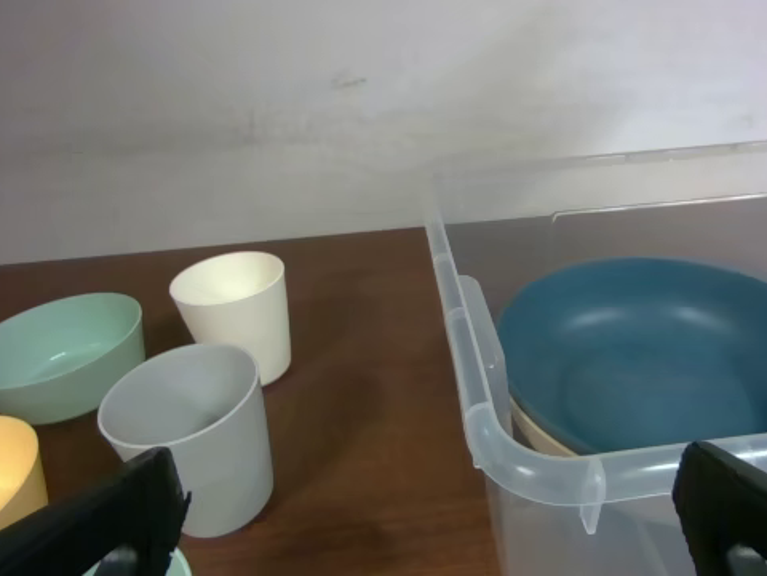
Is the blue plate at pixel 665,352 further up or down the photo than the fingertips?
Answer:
up
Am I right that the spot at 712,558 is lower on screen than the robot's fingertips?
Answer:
yes
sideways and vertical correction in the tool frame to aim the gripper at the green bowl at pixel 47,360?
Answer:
left: 31.4 centimetres, then down: 16.2 centimetres
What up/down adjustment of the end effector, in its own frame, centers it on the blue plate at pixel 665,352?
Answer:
down: 12.1 centimetres
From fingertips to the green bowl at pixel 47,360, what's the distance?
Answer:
44.7 centimetres
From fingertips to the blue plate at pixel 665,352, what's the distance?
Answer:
30.0 centimetres
